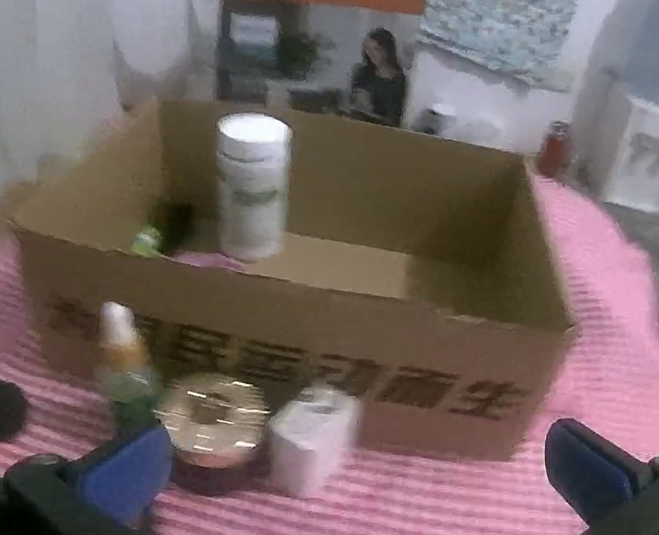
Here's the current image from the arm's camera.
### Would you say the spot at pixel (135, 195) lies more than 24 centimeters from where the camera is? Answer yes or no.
yes

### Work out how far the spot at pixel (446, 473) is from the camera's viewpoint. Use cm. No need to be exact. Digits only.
31

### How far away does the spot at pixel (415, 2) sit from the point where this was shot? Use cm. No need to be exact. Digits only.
111

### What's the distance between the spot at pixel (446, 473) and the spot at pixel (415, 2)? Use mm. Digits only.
1040

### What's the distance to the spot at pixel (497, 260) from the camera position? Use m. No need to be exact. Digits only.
0.46

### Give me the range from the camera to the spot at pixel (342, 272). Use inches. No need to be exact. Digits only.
18

